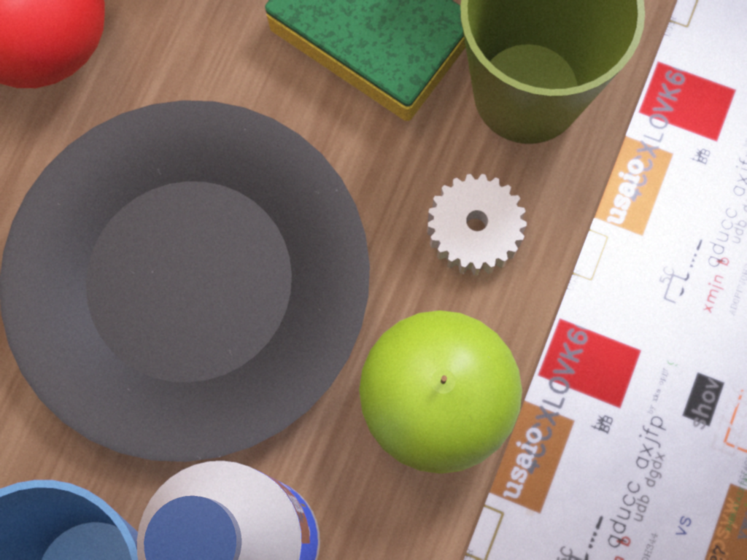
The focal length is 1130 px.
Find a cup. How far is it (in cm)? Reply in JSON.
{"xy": [545, 60], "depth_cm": 59.3}
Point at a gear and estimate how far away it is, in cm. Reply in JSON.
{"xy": [484, 208], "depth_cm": 56.3}
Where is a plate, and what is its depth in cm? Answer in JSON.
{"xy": [184, 281], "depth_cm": 57.0}
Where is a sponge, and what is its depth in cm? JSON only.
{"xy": [376, 44], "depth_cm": 57.2}
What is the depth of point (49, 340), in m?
0.556
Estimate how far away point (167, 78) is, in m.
0.599
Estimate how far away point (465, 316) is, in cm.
51.7
